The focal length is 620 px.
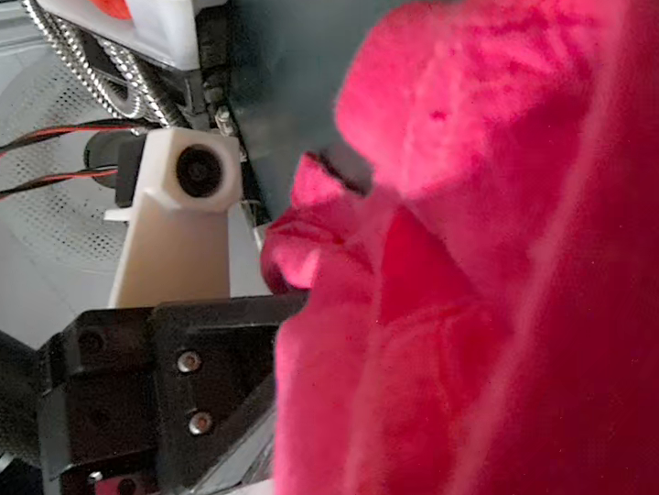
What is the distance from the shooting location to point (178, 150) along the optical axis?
0.813 feet

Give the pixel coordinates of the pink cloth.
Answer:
[612, 437]

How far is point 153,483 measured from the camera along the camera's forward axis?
0.213 meters

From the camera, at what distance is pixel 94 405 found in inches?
8.57

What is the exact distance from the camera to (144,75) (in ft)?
1.176

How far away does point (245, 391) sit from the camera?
212mm

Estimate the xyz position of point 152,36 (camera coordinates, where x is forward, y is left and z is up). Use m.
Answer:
(0.292, 0.071, 0.085)

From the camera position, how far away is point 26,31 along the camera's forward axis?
692 mm

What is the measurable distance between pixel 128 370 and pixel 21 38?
568 millimetres

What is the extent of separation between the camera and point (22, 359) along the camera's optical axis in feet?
0.874

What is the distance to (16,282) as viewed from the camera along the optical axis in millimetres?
713

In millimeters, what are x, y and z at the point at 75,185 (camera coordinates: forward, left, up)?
(665, 225, 57)

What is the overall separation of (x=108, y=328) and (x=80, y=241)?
0.480 meters
